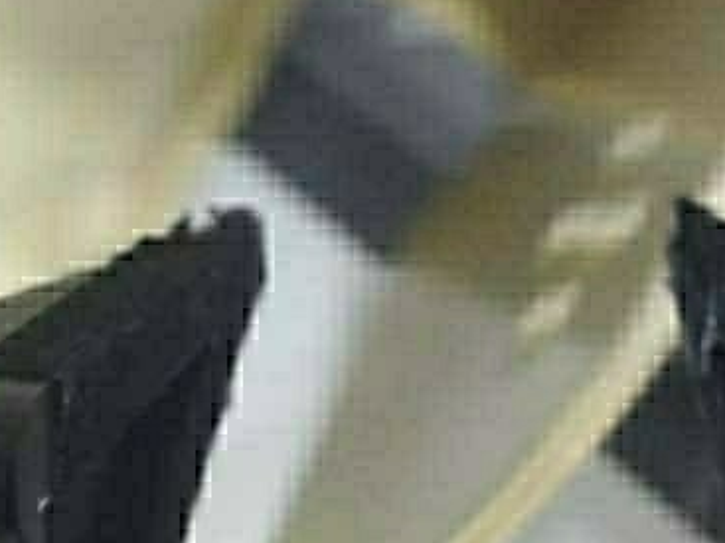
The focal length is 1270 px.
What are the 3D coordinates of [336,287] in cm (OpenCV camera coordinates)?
(-2.1, 1.3, 109.6)

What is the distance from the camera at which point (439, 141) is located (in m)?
1.175

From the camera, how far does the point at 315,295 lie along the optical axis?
1080 millimetres

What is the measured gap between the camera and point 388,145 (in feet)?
3.915

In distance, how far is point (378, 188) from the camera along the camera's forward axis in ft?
3.801

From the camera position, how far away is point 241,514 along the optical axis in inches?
36.42

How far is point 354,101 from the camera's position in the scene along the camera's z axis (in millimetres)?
1202

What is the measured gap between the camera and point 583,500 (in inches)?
42.49

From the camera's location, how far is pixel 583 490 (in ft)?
3.559

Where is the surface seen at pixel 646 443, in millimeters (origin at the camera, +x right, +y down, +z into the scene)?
(260, 158, 1170)

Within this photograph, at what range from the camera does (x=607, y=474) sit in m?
1.108
